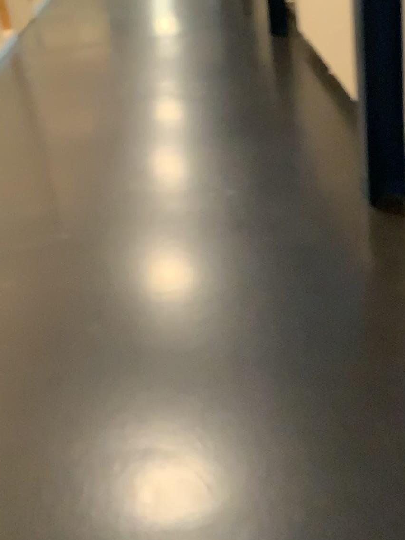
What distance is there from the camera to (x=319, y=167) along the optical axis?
343 cm

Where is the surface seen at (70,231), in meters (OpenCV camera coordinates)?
(-0.56, -0.16, 3.23)

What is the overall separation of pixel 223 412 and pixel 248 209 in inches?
49.4

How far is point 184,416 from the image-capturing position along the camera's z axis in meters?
2.09

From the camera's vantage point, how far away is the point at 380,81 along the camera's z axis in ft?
9.25

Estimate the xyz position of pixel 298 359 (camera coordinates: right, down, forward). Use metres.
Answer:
(0.28, 0.26, 2.24)

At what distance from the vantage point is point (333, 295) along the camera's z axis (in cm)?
251

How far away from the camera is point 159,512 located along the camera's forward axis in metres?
1.81

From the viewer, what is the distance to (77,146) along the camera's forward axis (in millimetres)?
4191

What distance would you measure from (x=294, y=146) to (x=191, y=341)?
1.63m

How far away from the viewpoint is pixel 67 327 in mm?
2561

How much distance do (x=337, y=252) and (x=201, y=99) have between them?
2.14 metres

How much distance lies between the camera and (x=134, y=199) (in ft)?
11.2

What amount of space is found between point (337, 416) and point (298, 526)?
1.21ft

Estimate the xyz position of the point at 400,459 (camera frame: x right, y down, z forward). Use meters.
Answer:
(0.47, 0.45, 1.84)

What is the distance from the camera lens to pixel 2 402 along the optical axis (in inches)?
88.8
